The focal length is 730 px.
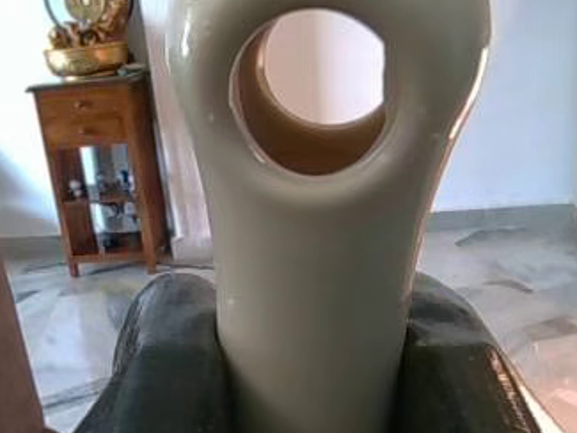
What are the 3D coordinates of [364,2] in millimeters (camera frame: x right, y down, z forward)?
(6, -18, 64)

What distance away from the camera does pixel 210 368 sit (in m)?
0.072

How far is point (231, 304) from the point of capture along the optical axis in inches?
2.87

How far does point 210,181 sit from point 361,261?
16mm

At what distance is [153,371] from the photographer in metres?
0.070

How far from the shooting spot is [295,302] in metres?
0.068

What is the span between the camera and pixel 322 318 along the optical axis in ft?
0.224

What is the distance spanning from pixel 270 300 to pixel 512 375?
2.9 centimetres

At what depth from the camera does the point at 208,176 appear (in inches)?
2.73

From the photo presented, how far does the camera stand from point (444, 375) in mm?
73

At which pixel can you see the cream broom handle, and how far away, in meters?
(320, 258), 0.066 meters

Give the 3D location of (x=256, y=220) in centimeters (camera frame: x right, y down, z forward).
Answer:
(-0.3, 0.0, 6.7)

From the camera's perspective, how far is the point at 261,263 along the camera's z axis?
68 millimetres

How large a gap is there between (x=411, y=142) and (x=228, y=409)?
32mm
